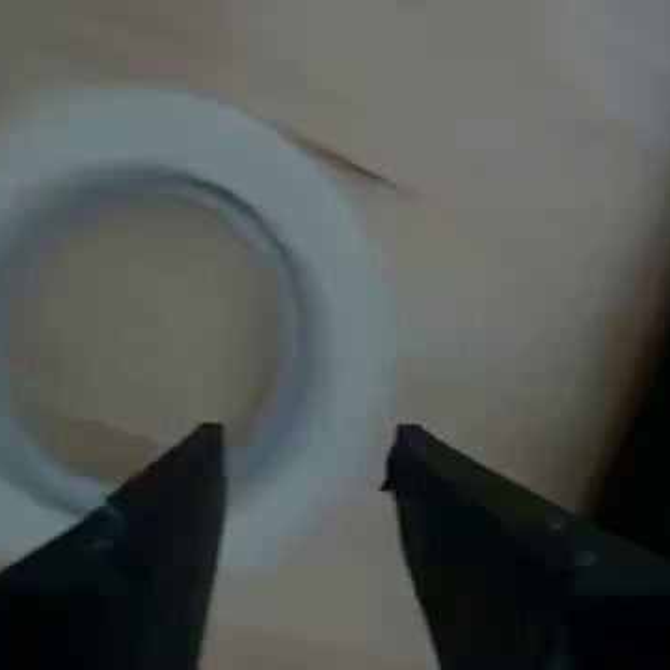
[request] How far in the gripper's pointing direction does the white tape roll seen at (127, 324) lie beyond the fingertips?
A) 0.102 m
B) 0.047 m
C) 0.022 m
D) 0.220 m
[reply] B) 0.047 m
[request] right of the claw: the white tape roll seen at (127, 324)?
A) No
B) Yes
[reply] A) No
